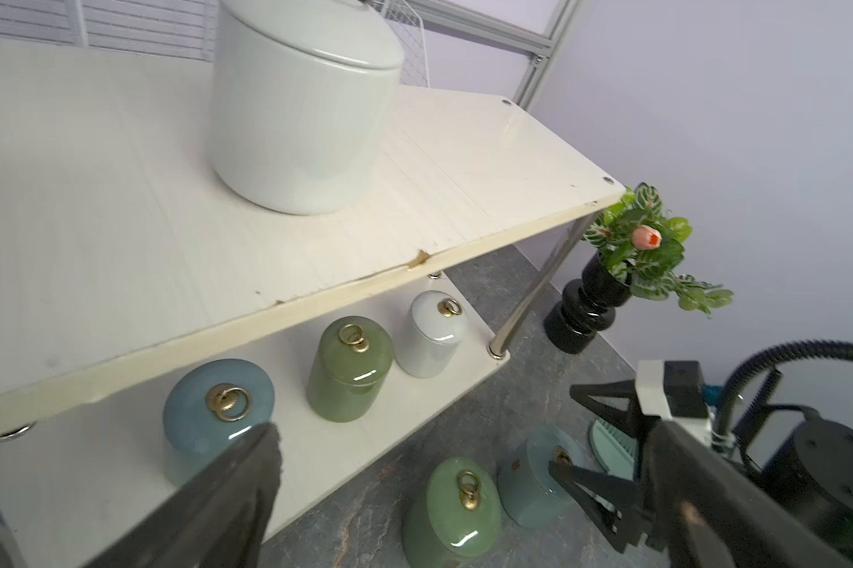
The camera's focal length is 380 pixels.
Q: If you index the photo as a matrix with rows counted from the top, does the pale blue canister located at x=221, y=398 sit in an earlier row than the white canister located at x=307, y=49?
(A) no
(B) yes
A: (A)
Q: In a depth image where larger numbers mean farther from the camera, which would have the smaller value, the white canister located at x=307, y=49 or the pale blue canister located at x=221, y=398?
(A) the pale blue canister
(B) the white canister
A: (B)
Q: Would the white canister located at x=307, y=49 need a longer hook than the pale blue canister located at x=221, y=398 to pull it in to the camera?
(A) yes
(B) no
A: (B)
